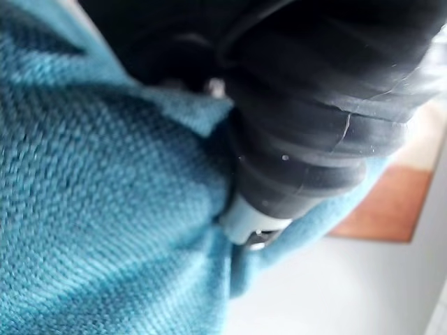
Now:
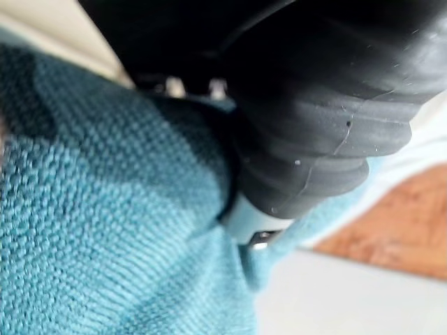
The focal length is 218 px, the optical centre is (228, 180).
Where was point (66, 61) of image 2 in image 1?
moved
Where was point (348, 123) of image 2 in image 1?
moved
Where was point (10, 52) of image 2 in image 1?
moved
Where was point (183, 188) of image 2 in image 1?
moved
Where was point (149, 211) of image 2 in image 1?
moved
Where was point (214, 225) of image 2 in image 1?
moved
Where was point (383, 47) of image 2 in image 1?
on the gripper
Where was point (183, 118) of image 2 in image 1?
moved
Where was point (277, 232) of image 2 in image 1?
on the gripper
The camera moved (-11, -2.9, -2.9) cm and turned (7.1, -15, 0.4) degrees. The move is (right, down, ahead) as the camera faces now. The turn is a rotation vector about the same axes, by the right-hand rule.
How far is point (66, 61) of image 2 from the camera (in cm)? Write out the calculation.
In image 1: it moved, so can't triangulate
Depth ≈ 7.4 cm
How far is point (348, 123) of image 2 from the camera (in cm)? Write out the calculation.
In image 1: it moved, so can't triangulate
Depth ≈ 5.8 cm
